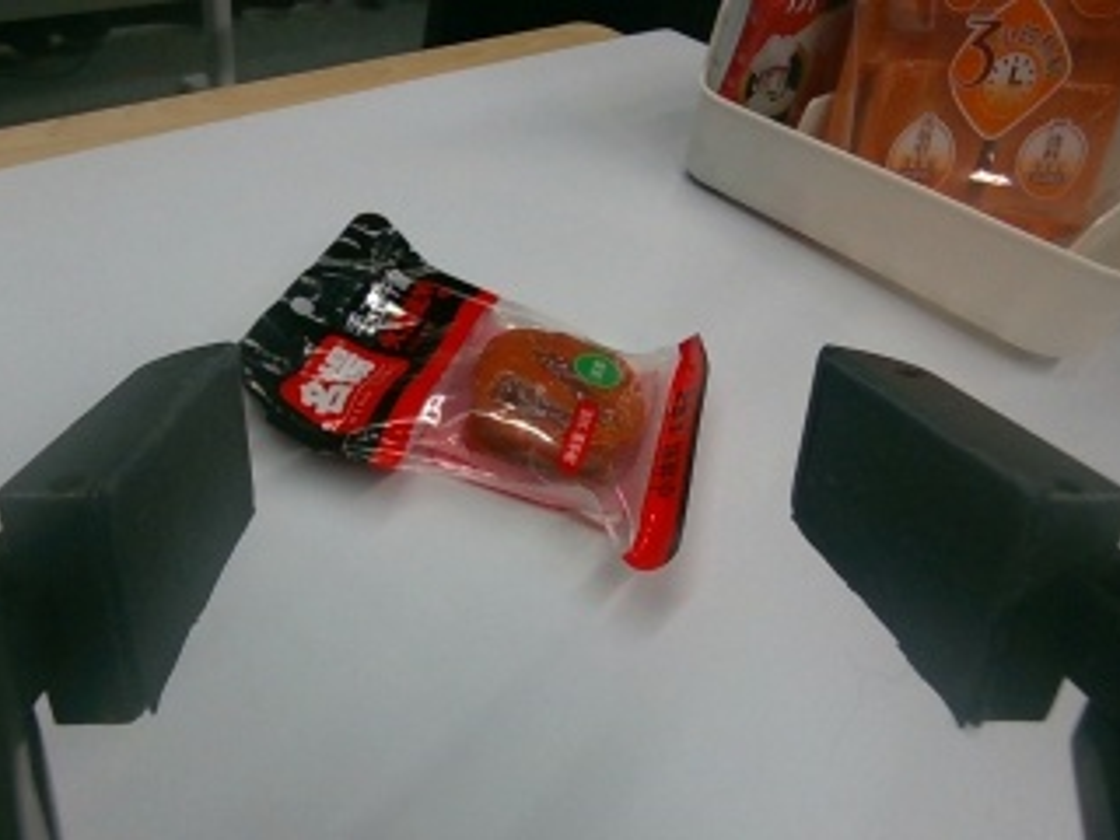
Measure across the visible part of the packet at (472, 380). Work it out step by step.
Physical span ≈ 14.9 cm
Edge pixels: (275, 305), (691, 463)
Apparent span = √((691 - 275)² + (463 - 305)²) = 445 px
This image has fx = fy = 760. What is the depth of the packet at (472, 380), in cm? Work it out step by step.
Distance = focal length · physical span / apparent span = 760 · 14.9 / 445 = 25.4 cm
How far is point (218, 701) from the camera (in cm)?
17.9
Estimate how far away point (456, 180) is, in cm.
38.3
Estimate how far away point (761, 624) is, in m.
0.221
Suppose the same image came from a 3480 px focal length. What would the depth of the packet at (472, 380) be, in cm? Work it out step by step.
Distance = focal length · physical span / apparent span = 3480 · 14.9 / 445 = 116.5 cm
